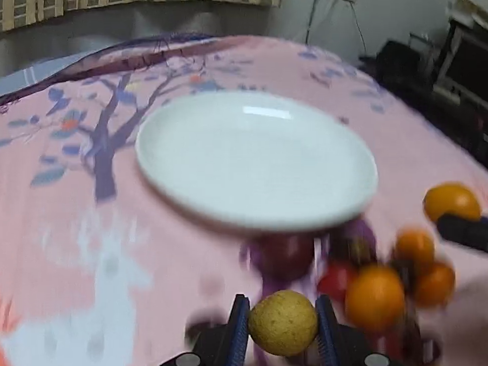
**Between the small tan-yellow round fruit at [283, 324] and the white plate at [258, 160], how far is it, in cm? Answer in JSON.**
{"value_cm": 25.1}

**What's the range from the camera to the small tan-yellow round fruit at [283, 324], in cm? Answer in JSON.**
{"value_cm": 11.1}

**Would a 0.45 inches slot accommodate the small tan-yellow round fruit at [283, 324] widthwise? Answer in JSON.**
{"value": false}

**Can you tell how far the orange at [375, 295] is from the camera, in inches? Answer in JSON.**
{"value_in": 7.5}

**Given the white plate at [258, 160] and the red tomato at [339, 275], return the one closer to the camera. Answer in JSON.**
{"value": "red tomato"}

